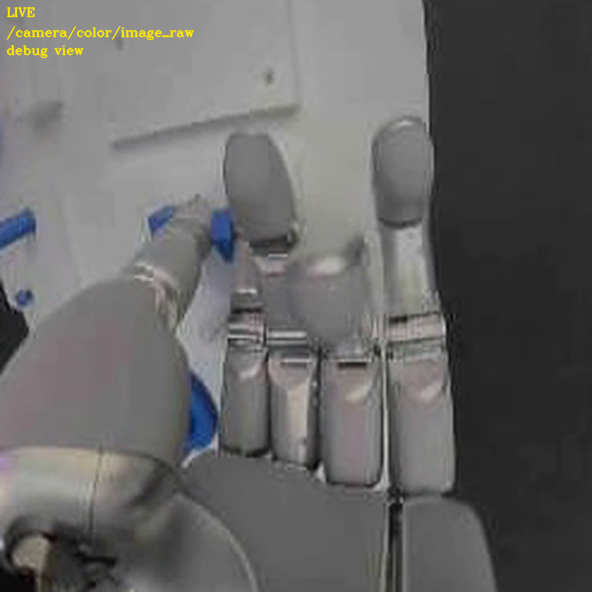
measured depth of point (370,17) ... 103 mm.
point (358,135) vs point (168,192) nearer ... Point (358,135).
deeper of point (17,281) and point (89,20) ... Point (17,281).
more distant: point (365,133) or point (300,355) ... Point (365,133).
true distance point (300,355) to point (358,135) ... 72 mm.
